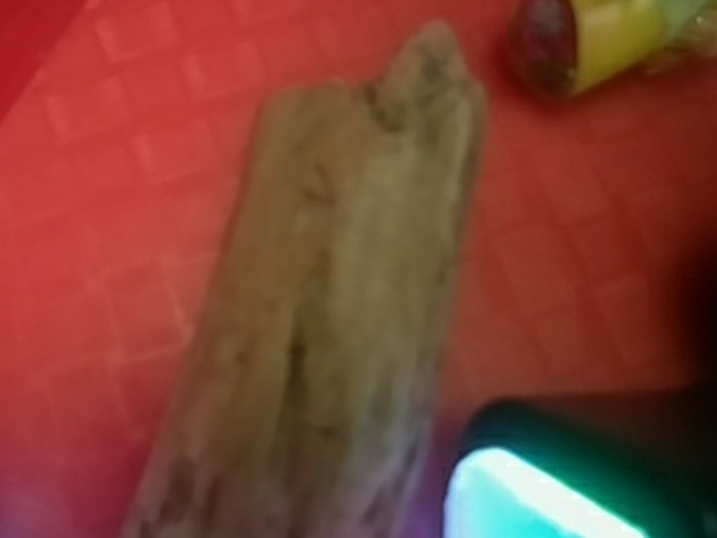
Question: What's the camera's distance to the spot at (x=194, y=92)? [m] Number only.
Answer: 0.085

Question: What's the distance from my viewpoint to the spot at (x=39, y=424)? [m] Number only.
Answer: 0.073

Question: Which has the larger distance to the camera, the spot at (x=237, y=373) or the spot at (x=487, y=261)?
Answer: spot at (x=487, y=261)

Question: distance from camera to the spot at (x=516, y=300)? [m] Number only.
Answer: 0.087

